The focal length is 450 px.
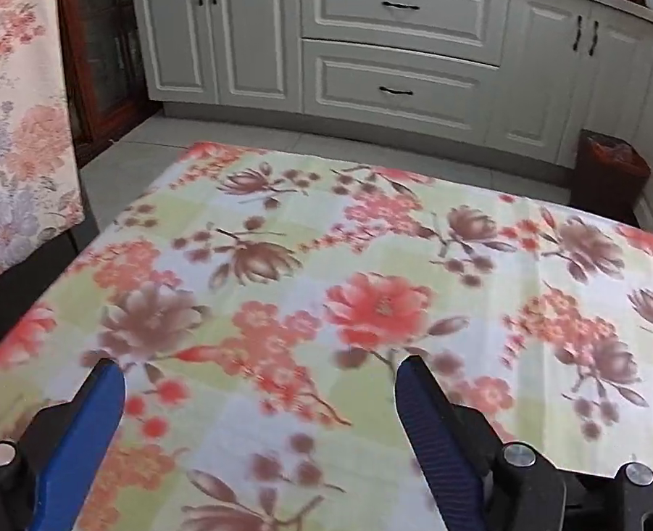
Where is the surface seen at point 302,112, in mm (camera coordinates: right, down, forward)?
(-87, -622, 1743)

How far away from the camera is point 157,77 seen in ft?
5.92

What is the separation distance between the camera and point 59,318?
11.65 inches

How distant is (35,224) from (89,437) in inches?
26.34

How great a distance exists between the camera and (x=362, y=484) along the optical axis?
0.737 feet

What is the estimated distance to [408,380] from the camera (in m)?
0.11

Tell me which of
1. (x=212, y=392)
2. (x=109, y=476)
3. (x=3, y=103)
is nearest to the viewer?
(x=109, y=476)

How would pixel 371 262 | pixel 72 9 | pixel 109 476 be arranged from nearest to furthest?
1. pixel 109 476
2. pixel 371 262
3. pixel 72 9

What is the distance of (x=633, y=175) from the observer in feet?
4.03

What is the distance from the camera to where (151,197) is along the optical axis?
0.41 metres

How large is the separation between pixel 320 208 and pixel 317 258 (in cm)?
6.7

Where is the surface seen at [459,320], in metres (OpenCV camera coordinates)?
(0.097, 0.040, 0.313)

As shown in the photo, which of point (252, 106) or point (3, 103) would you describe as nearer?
point (3, 103)

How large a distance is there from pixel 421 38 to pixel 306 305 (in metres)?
1.41

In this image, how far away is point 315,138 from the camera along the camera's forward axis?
1801mm

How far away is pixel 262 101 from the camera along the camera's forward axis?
1.76 m

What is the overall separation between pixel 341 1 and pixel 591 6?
90.0cm

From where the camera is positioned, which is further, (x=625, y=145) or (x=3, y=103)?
(x=625, y=145)

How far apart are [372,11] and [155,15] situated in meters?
0.92

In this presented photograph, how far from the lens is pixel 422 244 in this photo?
0.37 m

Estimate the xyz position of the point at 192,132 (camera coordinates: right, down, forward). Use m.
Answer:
(-0.581, -0.589, 1.846)

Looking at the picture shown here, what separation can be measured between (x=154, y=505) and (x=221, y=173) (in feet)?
1.09

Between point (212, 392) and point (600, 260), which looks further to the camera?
point (600, 260)
